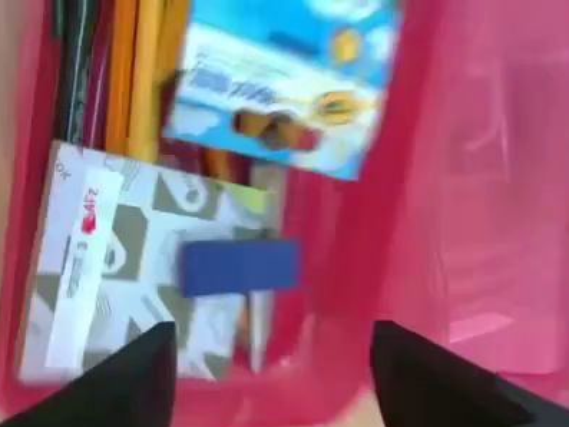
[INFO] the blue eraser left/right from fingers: 0.011 m left
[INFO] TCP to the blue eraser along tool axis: 0.052 m
